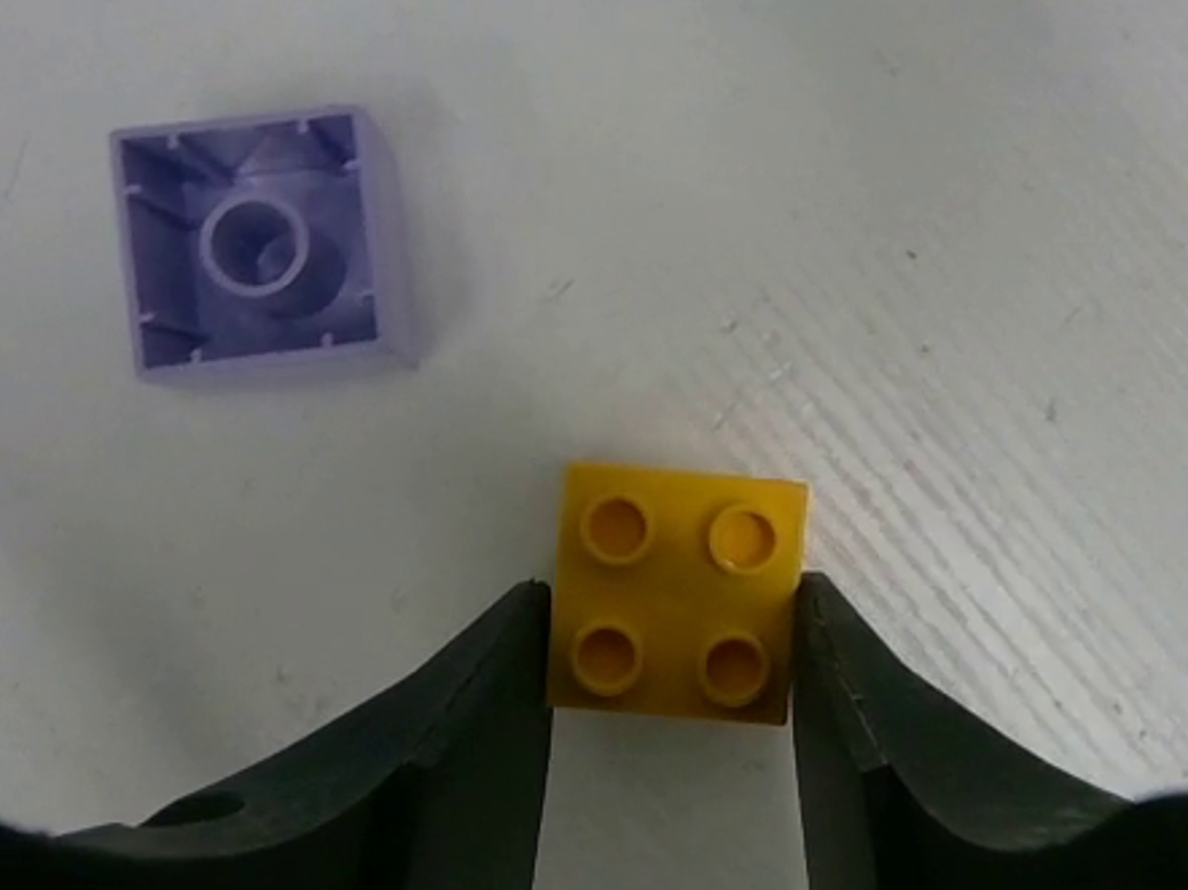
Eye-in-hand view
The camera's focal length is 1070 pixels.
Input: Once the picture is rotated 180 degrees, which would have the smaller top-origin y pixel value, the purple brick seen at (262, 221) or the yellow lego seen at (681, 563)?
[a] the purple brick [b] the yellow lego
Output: b
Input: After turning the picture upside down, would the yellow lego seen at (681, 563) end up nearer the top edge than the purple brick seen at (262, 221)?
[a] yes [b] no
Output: a
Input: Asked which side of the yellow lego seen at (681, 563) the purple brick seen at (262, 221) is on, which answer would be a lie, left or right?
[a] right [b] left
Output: a
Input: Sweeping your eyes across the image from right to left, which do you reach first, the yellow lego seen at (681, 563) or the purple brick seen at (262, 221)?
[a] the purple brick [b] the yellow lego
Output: b
